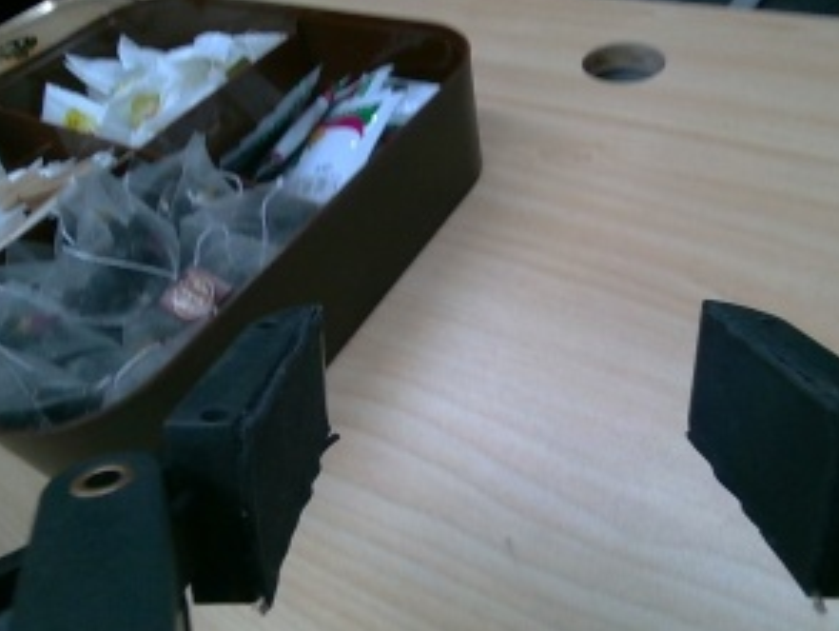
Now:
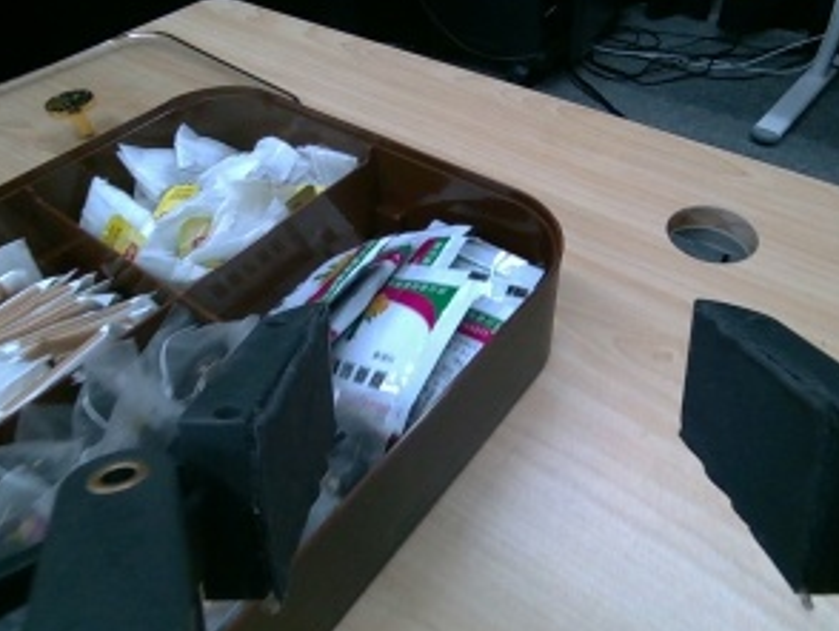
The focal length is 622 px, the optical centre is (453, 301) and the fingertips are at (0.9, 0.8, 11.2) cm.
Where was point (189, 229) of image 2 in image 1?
[139, 107]
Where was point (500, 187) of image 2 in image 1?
[413, 22]
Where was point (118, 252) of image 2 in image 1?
[78, 133]
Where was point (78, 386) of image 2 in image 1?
[55, 221]
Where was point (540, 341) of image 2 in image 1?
[465, 147]
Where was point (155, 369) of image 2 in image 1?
[122, 198]
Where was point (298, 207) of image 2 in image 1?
[236, 73]
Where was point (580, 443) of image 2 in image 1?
[514, 229]
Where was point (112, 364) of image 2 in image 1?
[82, 197]
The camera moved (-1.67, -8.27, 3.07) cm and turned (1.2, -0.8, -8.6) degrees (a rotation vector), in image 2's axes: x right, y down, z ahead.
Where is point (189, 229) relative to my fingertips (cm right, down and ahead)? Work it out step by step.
In image 1: (139, 107)
Lens distortion: small
Corrected for the turn = (139, 107) rotated by (-1.2, 0.8, 8.6) degrees = (183, 79)
Disparity in y = 79 - 229 = -150 px
Pixels from centre = 79 - 301 = -222 px
Depth = (focal length · move down - pixels from centre · move ahead) / disparity = (622 · (-8.27) - (-222) · 3.07) / (-150) = (-5143.94 - (-681.54)) / (-150) = -4462.4 / (-150) = 29.7 cm
Right of the camera = (x - centre x) · depth / focal length = (189 - 453) · 29.7 / 622 = -12.6 cm
Down from the camera = (y - centre y) · depth / focal length = (229 - 301) · 29.7 / 622 = -3.4 cm
From the fingertips = (right, down, depth) - fingertips = (-12.6, -3.4, 29.7) - (0.9, 0.8, 11.2) = (-13.5, -4.2, 18.5) cm
Is that point where the fingertips would close? no
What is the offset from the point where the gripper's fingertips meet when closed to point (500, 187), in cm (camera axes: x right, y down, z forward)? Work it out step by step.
In image 1: (413, 22)
Lens distortion: small
Corrected for the turn = (413, 22) rotated by (-1.2, 0.8, 8.6) degrees = (463, 35)
Disparity in y = 35 - 187 = -152 px
Pixels from centre = 35 - 301 = -266 px
Depth = (focal length · move down - pixels from centre · move ahead) / disparity = (622 · (-8.27) - (-266) · 3.07) / (-152) = (-5143.94 - (-816.62)) / (-152) = -4327.32 / (-152) = 28.5 cm
Right of the camera = (x - centre x) · depth / focal length = (500 - 453) · 28.5 / 622 = 2.2 cm
Down from the camera = (y - centre y) · depth / focal length = (187 - 301) · 28.5 / 622 = -5.2 cm
From the fingertips = (right, down, depth) - fingertips = (2.2, -5.2, 28.5) - (0.9, 0.8, 11.2) = (1.3, -6.0, 17.3) cm
Is that point where the fingertips would close? no
